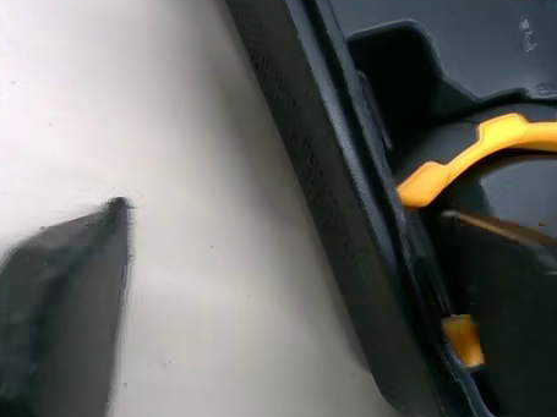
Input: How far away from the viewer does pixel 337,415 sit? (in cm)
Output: Around 11 cm.
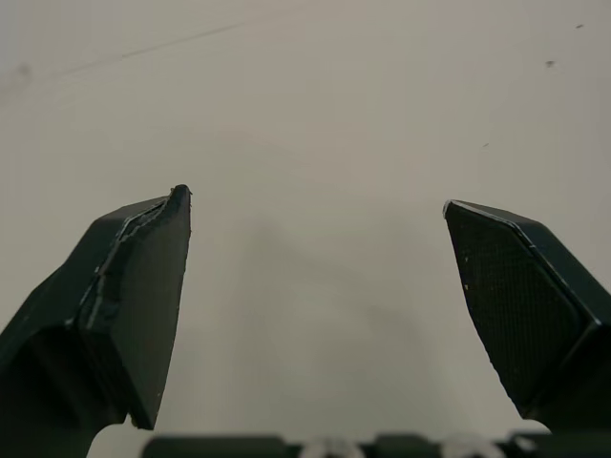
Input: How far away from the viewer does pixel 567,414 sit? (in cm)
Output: Around 6 cm.
